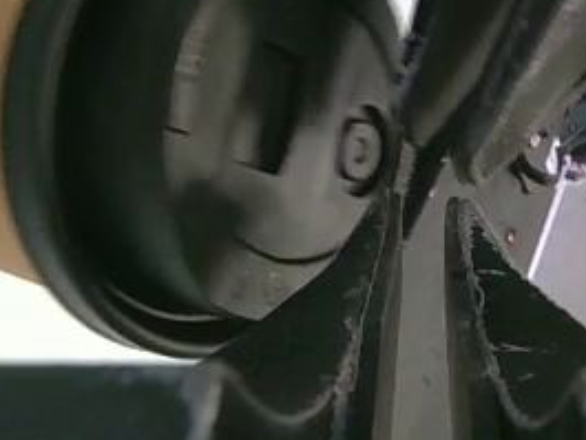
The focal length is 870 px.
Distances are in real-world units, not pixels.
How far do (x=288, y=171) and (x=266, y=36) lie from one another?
2.4 cm

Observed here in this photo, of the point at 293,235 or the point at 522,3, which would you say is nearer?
the point at 522,3

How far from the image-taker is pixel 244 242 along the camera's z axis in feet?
0.481

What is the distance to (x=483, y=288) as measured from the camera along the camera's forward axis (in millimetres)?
101

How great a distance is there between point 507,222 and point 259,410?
1.452ft

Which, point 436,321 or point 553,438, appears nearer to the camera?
point 553,438

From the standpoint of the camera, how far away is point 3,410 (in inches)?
1.45

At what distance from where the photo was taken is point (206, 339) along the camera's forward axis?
16.1cm

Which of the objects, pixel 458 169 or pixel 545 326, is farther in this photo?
pixel 458 169

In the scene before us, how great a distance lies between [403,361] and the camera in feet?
1.298

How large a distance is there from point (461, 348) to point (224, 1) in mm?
73

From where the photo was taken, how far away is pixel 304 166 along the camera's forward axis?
0.157m

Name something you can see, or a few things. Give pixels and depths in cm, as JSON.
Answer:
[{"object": "lid", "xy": [213, 120], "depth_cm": 13.7}]

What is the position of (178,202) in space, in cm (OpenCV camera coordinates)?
(-1.7, -0.3, 13.4)

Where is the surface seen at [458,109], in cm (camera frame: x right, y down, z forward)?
(2.9, -1.9, 14.7)

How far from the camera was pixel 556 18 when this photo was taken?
12.9 centimetres

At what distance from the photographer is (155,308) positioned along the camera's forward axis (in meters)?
0.153

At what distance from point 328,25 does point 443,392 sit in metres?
0.304
